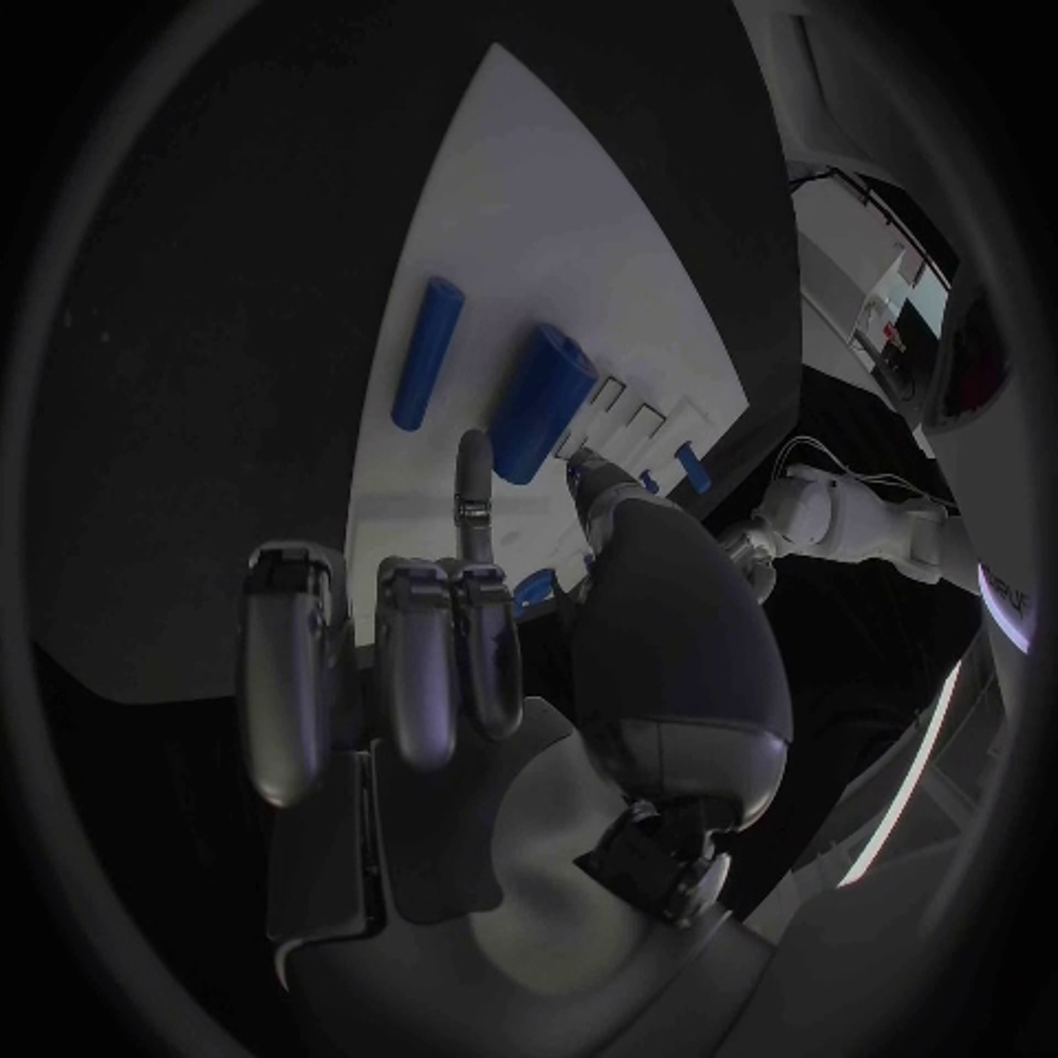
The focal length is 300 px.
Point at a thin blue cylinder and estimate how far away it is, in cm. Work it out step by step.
Location: (426, 351)
Opposite edges: (400, 429), (449, 283)
Span in pixels = √((449 - 400)² + (429 - 283)²) = 154 px
Actual span ≈ 4.7 cm
Distance = focal length × actual span / span in pixels = 300 × 4.7 / 154 = 9.2 cm
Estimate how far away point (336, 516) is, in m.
0.153
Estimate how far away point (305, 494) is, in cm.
13.3
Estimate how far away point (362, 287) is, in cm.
8.0
